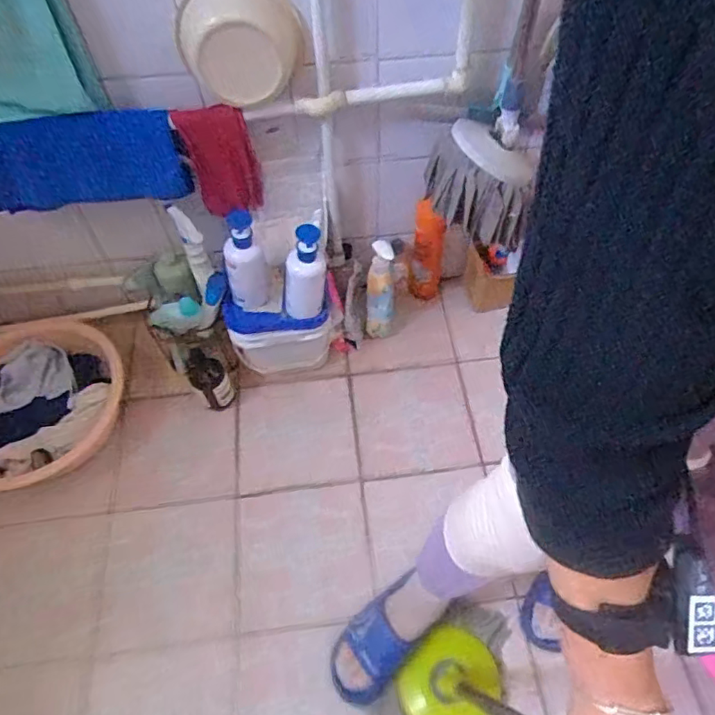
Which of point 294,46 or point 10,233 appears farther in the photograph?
point 10,233

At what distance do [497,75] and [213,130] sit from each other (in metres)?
0.498

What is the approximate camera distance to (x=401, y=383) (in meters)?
1.222

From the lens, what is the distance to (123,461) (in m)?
1.160

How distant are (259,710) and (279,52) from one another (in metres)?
1.047

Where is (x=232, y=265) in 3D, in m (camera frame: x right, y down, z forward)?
(-0.228, -0.169, 1.006)

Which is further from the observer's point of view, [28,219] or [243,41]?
[28,219]

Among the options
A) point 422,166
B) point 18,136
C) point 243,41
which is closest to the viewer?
point 243,41

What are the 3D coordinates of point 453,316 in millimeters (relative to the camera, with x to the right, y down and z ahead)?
(232, -99, 1311)

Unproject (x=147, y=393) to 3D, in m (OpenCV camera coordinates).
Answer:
(-0.462, 0.079, 1.221)

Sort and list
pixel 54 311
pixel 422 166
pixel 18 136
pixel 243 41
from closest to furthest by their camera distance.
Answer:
pixel 243 41
pixel 18 136
pixel 422 166
pixel 54 311

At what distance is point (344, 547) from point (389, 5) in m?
0.922

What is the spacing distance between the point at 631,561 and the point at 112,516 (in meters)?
0.996

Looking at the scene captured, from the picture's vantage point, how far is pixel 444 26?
886 millimetres

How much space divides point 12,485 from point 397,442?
0.730 meters

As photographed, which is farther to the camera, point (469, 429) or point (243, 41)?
point (469, 429)

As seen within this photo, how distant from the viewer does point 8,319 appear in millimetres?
1275

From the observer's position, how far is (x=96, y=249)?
1212 mm

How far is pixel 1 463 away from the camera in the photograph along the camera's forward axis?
1055 mm

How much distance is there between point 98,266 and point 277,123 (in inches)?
21.17

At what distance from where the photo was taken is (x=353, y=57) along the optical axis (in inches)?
35.26

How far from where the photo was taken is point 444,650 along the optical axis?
0.915 m

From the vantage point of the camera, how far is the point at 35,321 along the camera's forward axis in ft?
4.119
